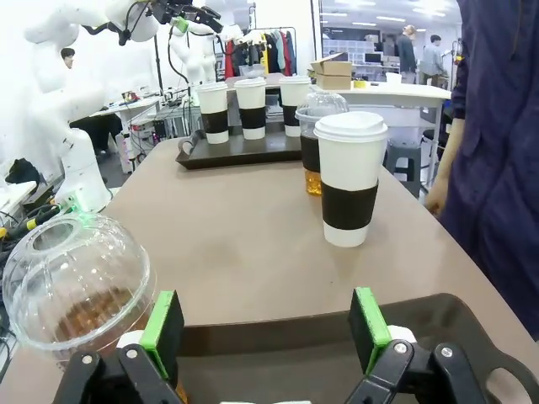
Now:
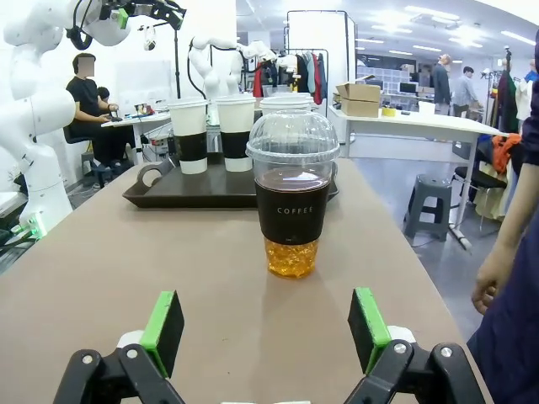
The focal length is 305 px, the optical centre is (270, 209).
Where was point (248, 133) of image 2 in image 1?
[263, 108]
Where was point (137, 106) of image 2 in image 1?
[124, 94]
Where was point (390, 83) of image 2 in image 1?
[355, 54]
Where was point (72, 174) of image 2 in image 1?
[57, 167]
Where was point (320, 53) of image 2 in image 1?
[288, 31]
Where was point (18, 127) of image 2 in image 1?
[58, 115]
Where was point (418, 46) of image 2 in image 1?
[382, 17]
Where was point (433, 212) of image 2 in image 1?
[405, 172]
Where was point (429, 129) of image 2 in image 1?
[399, 97]
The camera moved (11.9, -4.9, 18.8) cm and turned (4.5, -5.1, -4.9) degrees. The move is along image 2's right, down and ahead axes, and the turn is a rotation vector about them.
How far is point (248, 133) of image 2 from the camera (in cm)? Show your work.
Match in image 1: (263, 108)
Lens distortion: small
Without the rotation = (263, 108) rotated by (-4.5, 5.1, 4.9) degrees = (297, 135)
Parallax in x = 297 - 248 = 49 px
Pixels from centre = 297 - 270 = 27 px
Depth = (focal length · move right - pixels from centre · move ahead) / parallax = (305 · 11.9 - 27 · 18.8) / 49 = (3629.5 - 507.6) / 49 = 3121.9 / 49 = 63.7 cm
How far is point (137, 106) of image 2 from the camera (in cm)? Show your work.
Match in image 1: (124, 94)
Lens distortion: too large to triangulate
Depth by eye ≈ 213.5 cm
